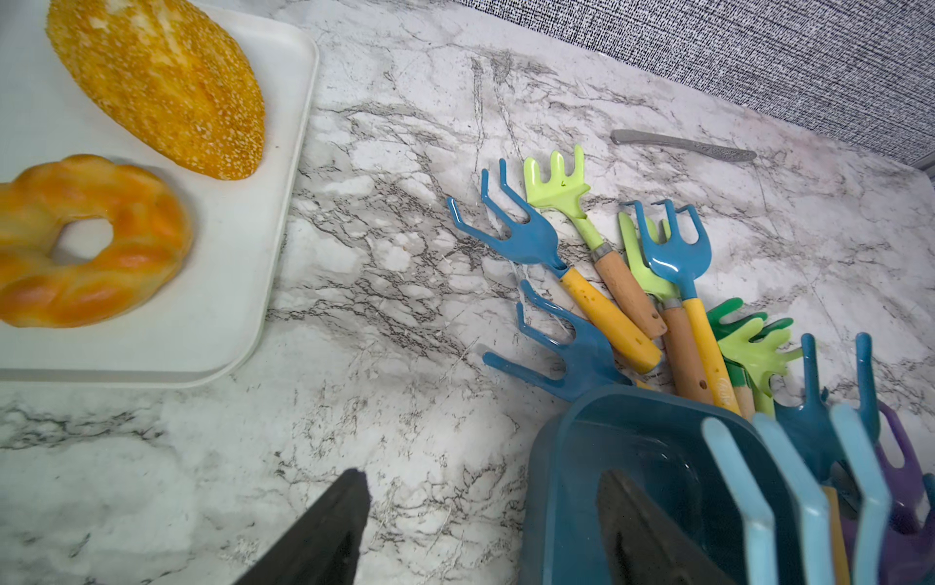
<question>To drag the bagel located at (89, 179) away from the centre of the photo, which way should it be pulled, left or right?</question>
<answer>left</answer>
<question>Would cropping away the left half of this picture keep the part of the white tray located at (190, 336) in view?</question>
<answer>no</answer>
